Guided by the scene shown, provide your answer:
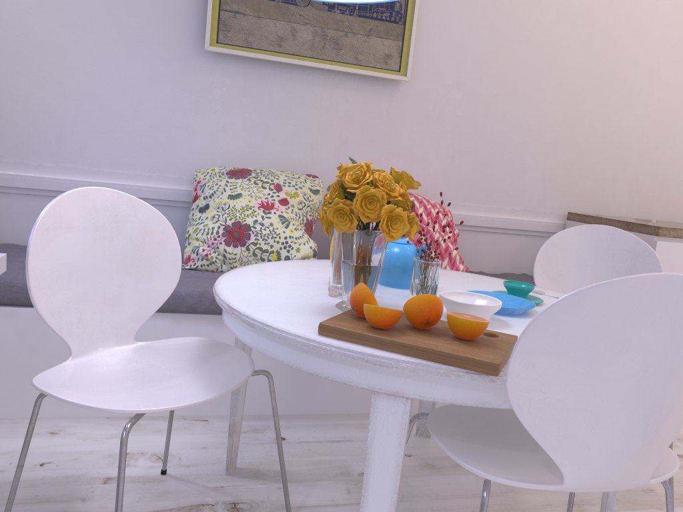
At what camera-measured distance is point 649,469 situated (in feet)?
3.49

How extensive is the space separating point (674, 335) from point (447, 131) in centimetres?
220

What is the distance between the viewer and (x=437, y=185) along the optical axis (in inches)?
121

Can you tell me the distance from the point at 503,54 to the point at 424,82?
46 centimetres

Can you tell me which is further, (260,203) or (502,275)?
(502,275)

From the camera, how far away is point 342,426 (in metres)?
2.21

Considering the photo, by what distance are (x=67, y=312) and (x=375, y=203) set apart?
758 millimetres

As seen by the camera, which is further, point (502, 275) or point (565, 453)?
point (502, 275)

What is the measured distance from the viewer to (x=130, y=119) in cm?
262

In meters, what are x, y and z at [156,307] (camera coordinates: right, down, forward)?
(-0.49, 0.14, 1.57)

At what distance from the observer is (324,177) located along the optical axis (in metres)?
2.90

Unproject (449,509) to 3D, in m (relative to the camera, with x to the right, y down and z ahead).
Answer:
(0.32, 0.74, 1.73)

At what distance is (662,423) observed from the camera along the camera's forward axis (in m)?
1.02

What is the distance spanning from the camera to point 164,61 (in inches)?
103

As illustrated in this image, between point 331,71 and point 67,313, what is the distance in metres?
1.86

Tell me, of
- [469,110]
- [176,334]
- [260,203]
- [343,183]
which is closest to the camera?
[343,183]

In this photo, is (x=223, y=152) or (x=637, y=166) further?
(x=637, y=166)

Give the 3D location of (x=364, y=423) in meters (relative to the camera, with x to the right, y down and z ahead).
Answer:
(0.09, 0.64, 2.26)

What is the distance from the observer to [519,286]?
1.66 meters

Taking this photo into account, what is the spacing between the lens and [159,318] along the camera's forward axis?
207 cm

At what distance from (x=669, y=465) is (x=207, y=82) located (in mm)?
2307

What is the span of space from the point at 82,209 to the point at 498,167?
229cm

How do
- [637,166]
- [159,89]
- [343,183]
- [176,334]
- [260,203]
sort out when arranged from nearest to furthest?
[343,183]
[176,334]
[260,203]
[159,89]
[637,166]
